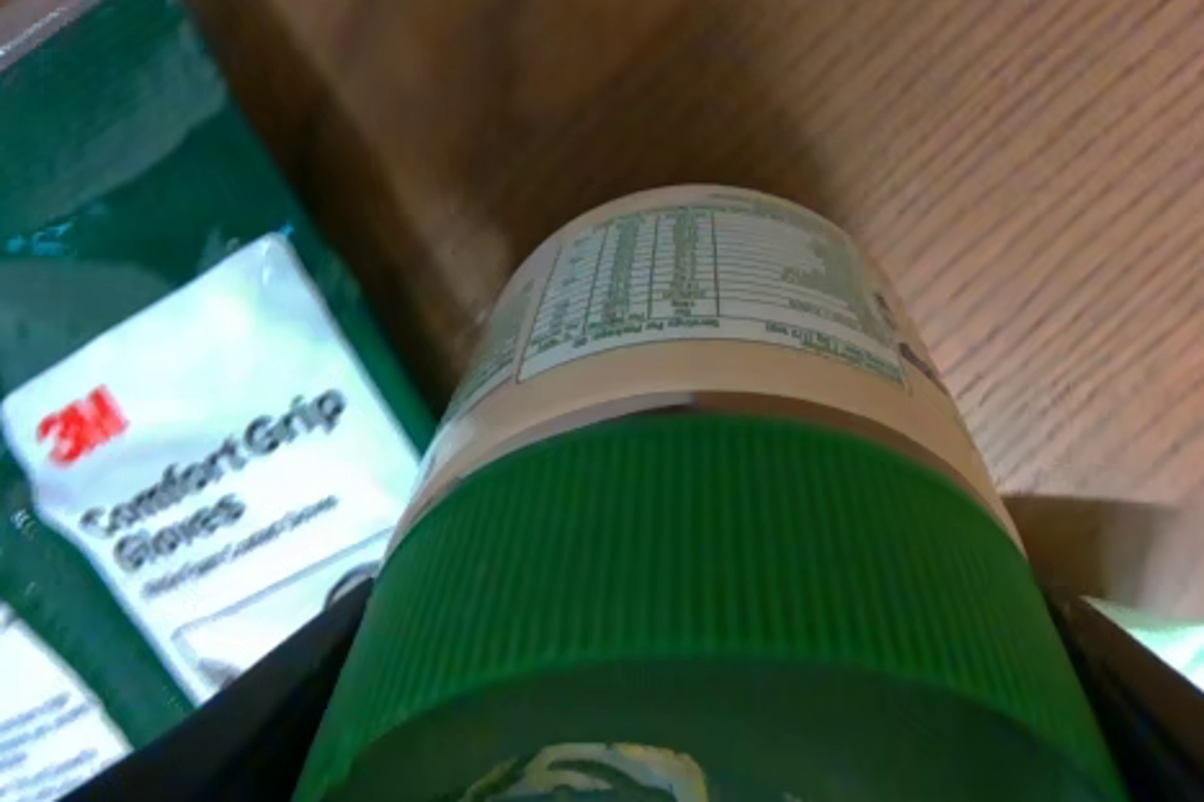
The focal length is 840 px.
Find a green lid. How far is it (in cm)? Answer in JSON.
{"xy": [707, 584], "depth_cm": 5.6}
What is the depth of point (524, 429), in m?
0.074
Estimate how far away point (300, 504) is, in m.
0.136
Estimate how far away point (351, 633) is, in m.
0.074
